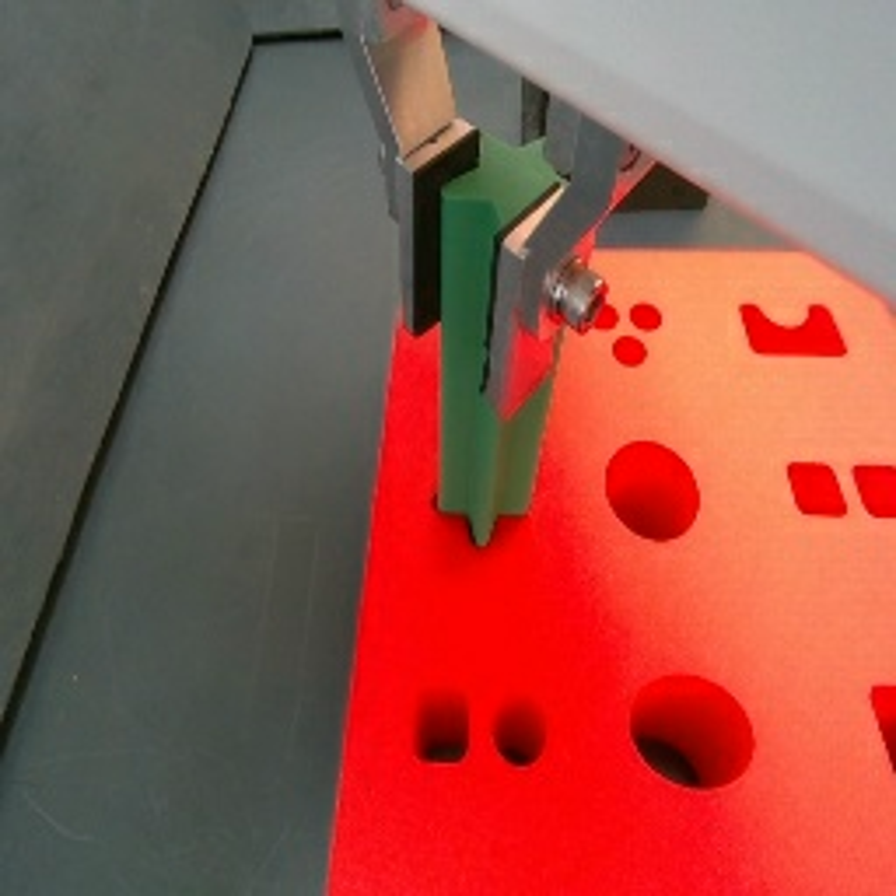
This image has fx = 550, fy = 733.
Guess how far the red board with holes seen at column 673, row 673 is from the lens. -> 0.184 m.
